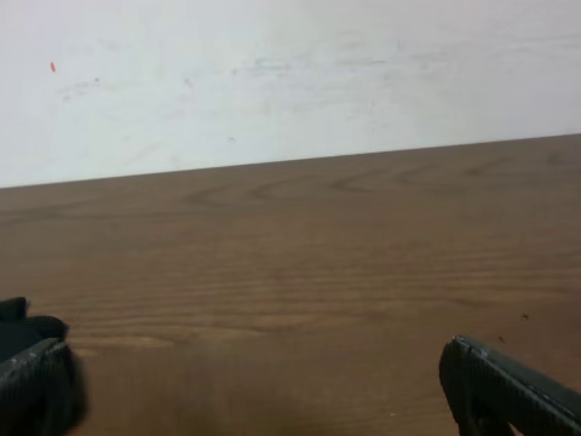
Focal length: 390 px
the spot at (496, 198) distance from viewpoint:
51.0 cm
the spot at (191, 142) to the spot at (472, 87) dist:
43.4 cm
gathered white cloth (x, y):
not in the image
